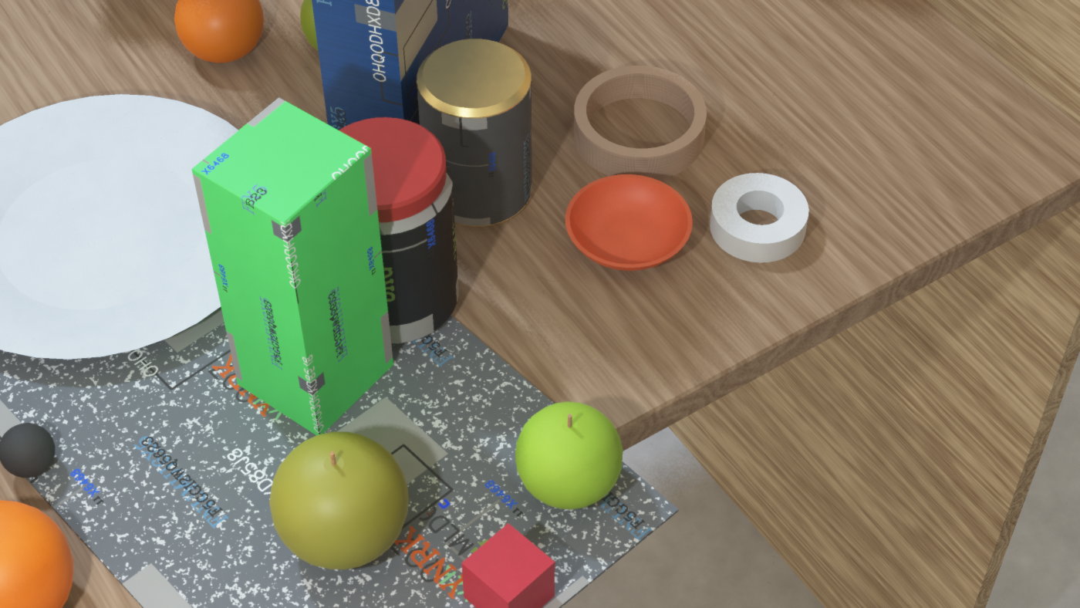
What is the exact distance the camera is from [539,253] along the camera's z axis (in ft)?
3.927

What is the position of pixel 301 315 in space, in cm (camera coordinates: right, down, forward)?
(-13.5, 0.7, 100.8)

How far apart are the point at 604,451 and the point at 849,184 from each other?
0.322 meters

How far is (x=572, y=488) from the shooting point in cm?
102.4

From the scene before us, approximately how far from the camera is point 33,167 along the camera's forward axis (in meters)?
1.236

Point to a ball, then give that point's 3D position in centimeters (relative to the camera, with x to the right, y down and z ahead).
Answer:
[26,450], at (-30.3, 8.6, 105.4)

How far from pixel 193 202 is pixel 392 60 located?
189mm

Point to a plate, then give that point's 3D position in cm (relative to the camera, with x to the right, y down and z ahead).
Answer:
(103, 225), at (-29.4, -5.3, 120.5)

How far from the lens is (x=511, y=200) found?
1.200 m

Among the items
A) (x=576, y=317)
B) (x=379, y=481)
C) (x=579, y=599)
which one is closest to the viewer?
(x=379, y=481)

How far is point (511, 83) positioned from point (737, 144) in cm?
20.0

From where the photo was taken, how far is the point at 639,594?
2.002 metres

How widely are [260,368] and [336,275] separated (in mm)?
101

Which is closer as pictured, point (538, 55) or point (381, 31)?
point (381, 31)

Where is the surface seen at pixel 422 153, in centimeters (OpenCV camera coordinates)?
(-7.1, -9.0, 107.3)

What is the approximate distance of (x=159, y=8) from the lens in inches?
53.48

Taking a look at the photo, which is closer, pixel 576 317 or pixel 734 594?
pixel 576 317

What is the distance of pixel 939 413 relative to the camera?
1.605m

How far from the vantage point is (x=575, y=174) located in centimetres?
124.4
